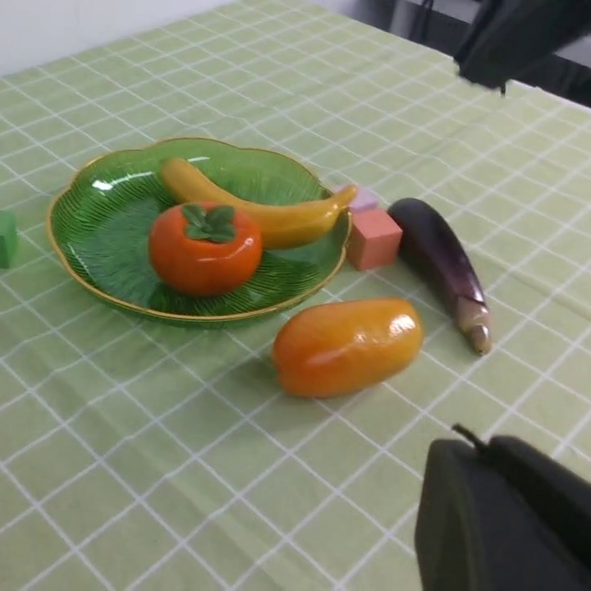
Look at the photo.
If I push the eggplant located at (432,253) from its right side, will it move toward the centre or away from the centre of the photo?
toward the centre
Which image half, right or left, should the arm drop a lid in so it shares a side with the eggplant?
right
